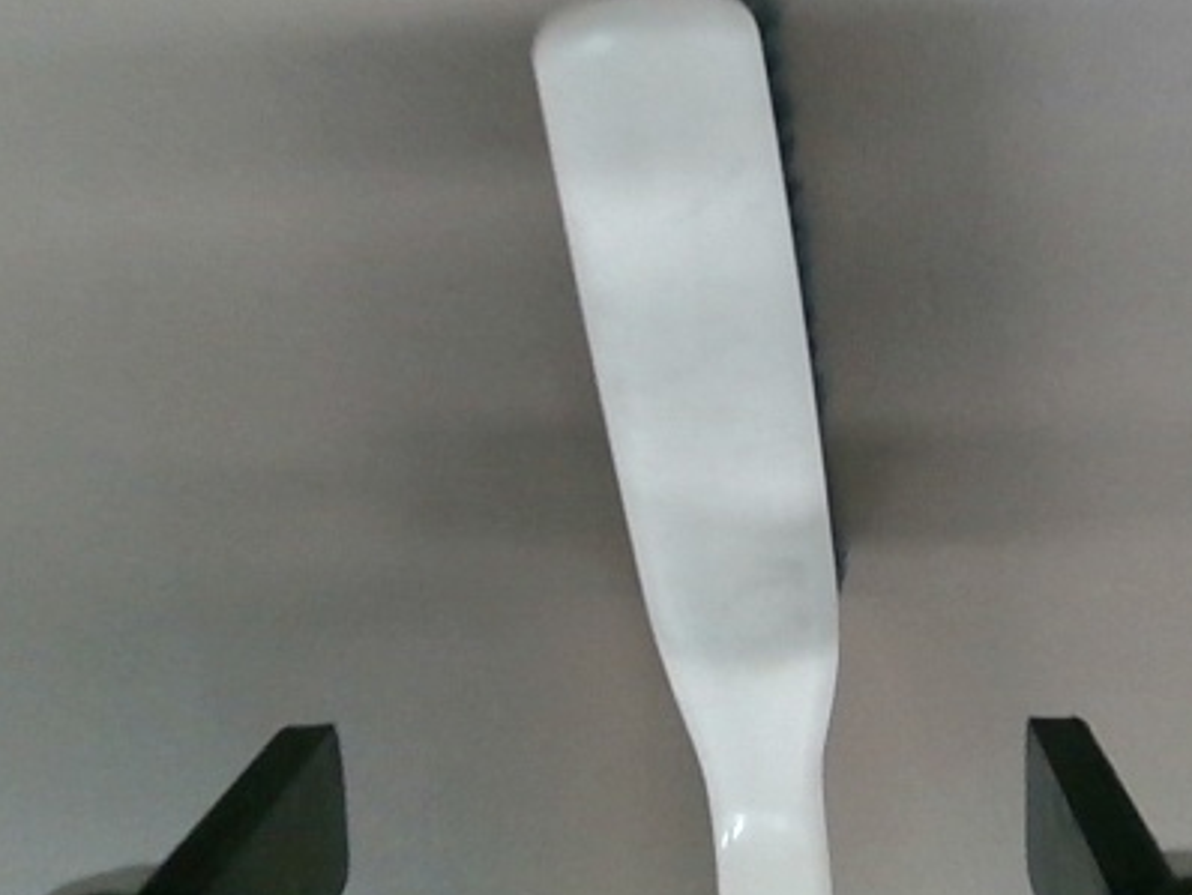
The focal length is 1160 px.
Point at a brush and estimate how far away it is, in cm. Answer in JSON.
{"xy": [666, 106], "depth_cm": 19.5}
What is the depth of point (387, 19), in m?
0.234
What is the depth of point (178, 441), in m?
0.275
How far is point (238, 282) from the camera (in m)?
0.258
